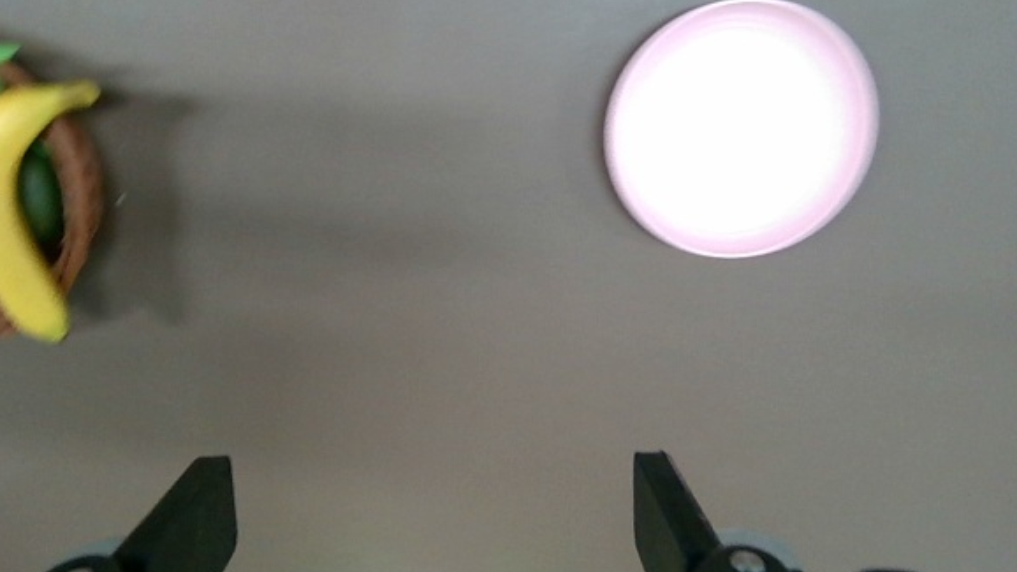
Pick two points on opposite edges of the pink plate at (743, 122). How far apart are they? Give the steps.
Actual size: about 20.2 cm
Edges: (606, 127), (877, 127)
Size in pixels = 877 - 606 = 271 px
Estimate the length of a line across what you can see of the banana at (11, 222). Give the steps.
Actual size: about 16.4 cm
Edges: (0, 309), (29, 86)
Size in pixels = sqrt((29 - 0)^2 + (309 - 86)^2) = 225 px
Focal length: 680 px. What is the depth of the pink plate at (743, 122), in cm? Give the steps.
Depth = focal length * actual size / size in pixels = 680 * 20.2 / 271 = 50.7 cm
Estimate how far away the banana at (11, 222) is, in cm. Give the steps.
Depth = focal length * actual size / size in pixels = 680 * 16.4 / 225 = 49.6 cm
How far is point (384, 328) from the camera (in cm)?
59.1
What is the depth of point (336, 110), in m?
0.546
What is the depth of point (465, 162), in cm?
55.2
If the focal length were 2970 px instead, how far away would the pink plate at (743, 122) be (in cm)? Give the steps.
Depth = focal length * actual size / size in pixels = 2970 * 20.2 / 271 = 221.4 cm
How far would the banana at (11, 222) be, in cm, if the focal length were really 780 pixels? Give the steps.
Depth = focal length * actual size / size in pixels = 780 * 16.4 / 225 = 56.9 cm
